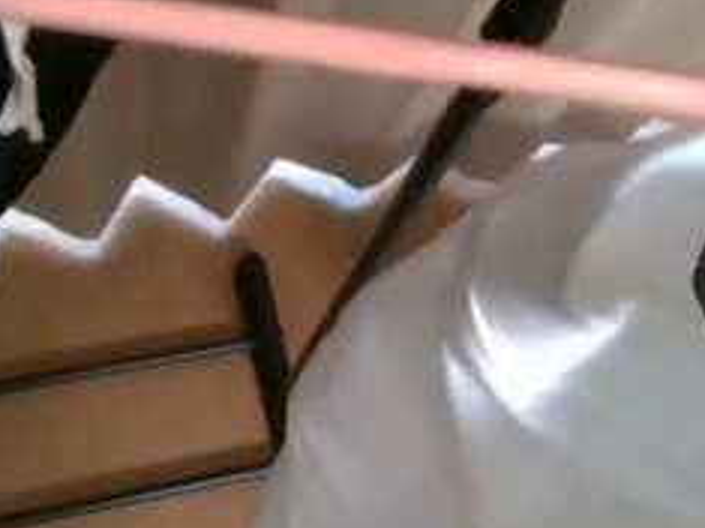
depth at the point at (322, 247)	1.315 m
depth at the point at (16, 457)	1.123 m
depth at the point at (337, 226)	1.329 m
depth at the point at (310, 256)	1.308 m
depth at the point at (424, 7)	0.913 m
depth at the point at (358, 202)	1.318 m
